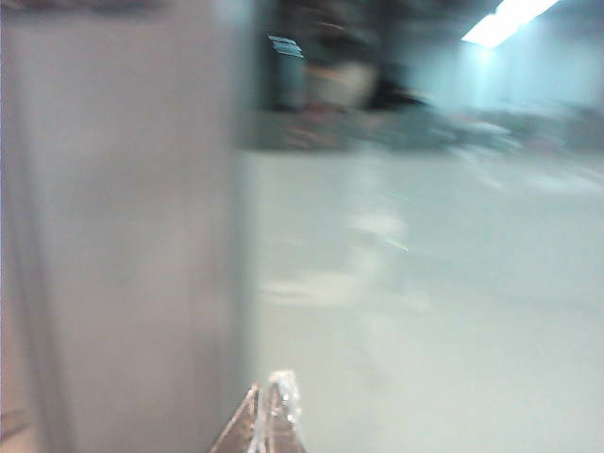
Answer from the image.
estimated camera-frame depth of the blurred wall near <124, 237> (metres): 0.491
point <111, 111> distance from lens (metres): 0.442
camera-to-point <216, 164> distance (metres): 0.450
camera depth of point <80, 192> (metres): 0.478
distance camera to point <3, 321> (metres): 0.530
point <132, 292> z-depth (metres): 0.510
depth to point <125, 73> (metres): 0.428
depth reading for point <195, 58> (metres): 0.415
